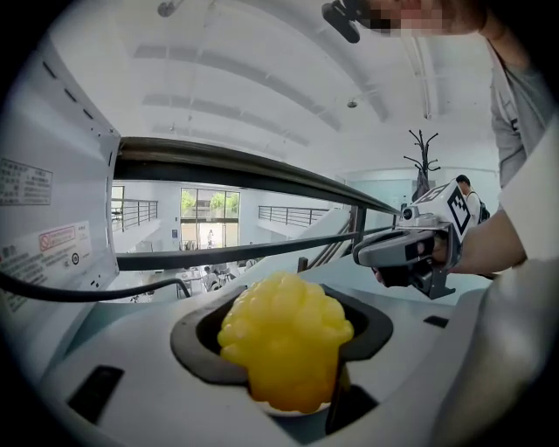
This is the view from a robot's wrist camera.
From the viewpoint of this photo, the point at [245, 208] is 294.0 in away.
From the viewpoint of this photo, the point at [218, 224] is 273.3 in away.
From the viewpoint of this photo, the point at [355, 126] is 125.6 in away.
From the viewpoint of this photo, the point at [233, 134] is 162.4 in away.
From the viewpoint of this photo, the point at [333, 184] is 18.1 in away.
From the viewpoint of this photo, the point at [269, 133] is 159.7 in away.
